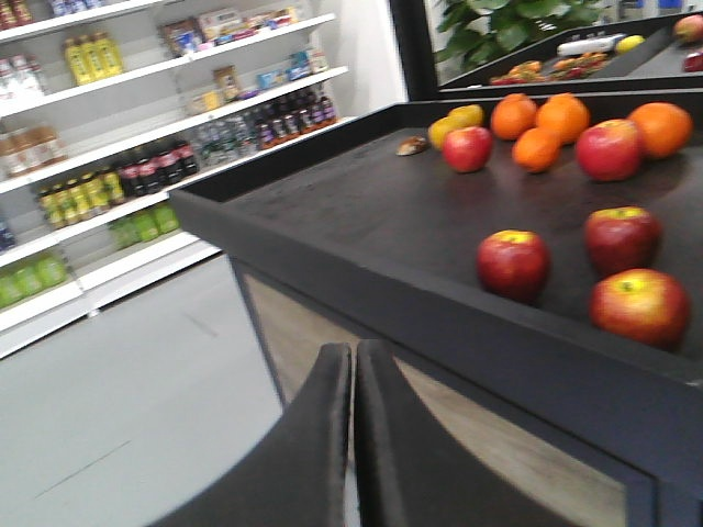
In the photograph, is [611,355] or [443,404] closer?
[611,355]

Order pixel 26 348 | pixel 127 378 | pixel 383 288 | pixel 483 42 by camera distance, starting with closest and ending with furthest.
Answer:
pixel 383 288 < pixel 127 378 < pixel 26 348 < pixel 483 42

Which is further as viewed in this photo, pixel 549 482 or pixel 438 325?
pixel 549 482

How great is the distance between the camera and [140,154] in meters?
2.932

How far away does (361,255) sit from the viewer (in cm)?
67.4

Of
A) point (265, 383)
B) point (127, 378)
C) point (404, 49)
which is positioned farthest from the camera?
point (127, 378)

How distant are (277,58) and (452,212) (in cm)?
275.5

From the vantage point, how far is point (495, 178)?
39.71 inches

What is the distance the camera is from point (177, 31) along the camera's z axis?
291.0 centimetres

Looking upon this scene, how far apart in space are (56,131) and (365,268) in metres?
2.718

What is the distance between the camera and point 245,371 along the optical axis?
189.7cm

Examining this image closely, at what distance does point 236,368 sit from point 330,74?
1988 mm

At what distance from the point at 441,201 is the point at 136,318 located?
199.3 cm

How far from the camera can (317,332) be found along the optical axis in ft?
3.455

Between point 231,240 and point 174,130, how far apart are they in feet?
6.714

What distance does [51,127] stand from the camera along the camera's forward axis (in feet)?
8.859

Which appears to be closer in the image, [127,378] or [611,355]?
[611,355]

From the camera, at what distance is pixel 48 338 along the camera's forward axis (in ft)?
8.513

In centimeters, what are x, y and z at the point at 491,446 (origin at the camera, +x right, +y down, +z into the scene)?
(18.5, 25.9, 70.9)

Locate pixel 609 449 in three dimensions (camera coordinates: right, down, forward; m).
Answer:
(0.207, 0.162, 0.436)

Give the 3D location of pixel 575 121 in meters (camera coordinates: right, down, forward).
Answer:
(0.432, -0.239, 1.044)

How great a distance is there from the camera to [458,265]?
0.735 m

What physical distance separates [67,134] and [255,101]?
0.981 metres
